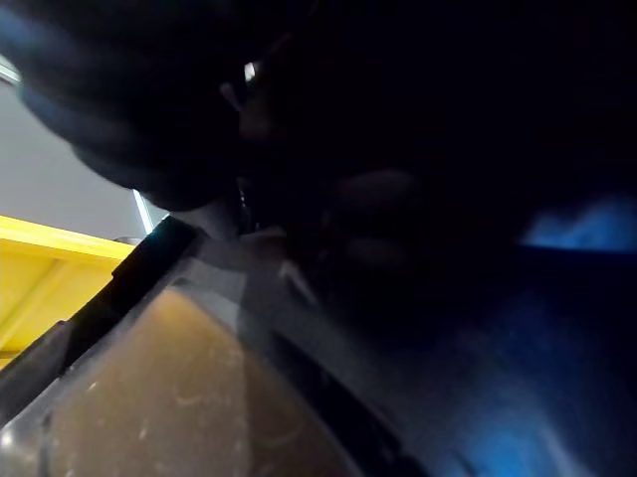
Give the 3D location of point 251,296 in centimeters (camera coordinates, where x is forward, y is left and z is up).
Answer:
(8.8, 1.4, -1.2)

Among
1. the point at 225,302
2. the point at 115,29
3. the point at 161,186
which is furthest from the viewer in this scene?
the point at 225,302

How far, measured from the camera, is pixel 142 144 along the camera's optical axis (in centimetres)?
6.0

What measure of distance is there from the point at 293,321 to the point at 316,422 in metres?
0.02

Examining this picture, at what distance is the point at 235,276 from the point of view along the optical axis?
3.67 inches

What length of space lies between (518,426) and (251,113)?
0.284 feet

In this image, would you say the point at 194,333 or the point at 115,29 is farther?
the point at 194,333

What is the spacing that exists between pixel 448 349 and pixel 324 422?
31 millimetres

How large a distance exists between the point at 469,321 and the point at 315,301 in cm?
3.5

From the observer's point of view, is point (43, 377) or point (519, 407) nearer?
point (519, 407)

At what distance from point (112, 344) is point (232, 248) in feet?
0.14

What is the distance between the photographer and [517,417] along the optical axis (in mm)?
62

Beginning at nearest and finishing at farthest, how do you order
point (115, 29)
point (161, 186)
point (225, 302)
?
point (115, 29) < point (161, 186) < point (225, 302)

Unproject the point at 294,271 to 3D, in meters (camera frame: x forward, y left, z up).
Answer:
(0.084, 0.002, -0.005)

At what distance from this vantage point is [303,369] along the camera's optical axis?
0.240 ft

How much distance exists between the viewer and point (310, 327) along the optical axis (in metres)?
0.08

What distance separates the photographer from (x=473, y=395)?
6.4 cm

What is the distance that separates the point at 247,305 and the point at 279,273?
1.3 centimetres

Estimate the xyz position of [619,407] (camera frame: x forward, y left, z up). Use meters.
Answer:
(0.061, -0.063, -0.031)

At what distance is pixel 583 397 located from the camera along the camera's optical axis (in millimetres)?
64

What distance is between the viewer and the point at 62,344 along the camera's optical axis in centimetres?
10.1

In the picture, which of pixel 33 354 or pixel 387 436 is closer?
pixel 387 436

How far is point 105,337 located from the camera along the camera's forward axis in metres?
0.10
